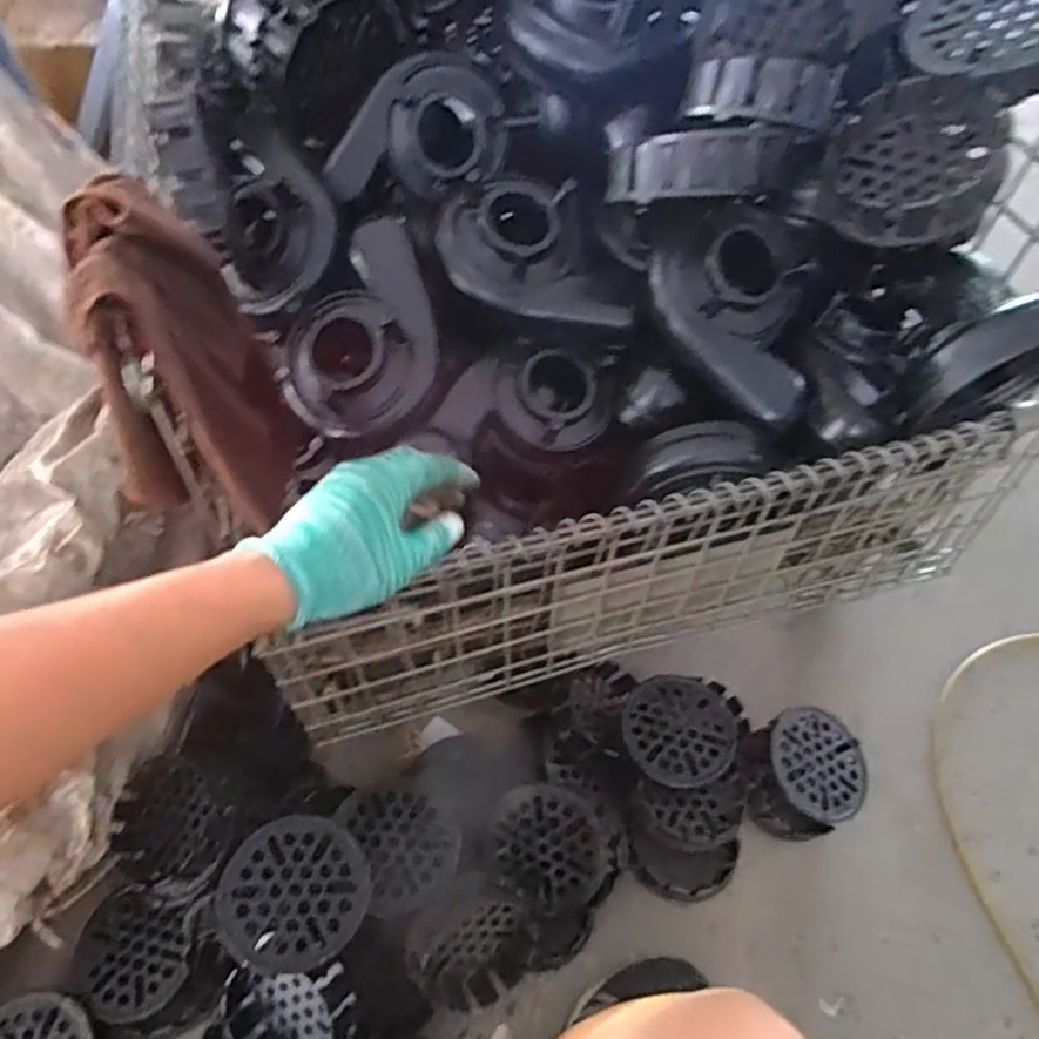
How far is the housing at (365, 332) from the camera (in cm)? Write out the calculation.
Endpoints: (377, 218), (379, 445)
Actual size ≈ 21.2 cm
Size in pixels = √((379 - 377)² + (445 - 218)²) = 227 px
Focal length ≈ 680 px
Depth = focal length × actual size / size in pixels = 680 × 21.2 / 227 = 63.5 cm
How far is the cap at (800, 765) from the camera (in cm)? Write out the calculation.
Endpoints: (808, 706), (808, 840)
Actual size ≈ 16.5 cm
Size in pixels = 840 - 706 = 134 px
Depth = focal length × actual size / size in pixels = 680 × 16.5 / 134 = 83.7 cm
